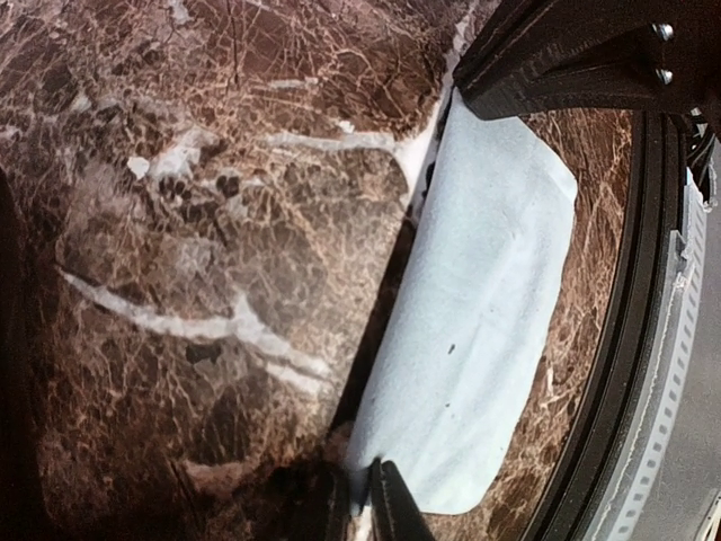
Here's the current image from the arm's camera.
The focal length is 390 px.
pixel (551,396) camera range = 129 mm
nearer item, pixel (197,411) vs pixel (652,326) = Pixel (197,411)
pixel (517,191) vs pixel (233,420) farther = Pixel (517,191)
pixel (551,396) / pixel (142,497) distance = 139 mm
viewer distance to pixel (471,491) = 112 mm
pixel (142,497) depth estimate = 76 mm
straight-line distance pixel (517,191) to pixel (197,411) = 118 mm
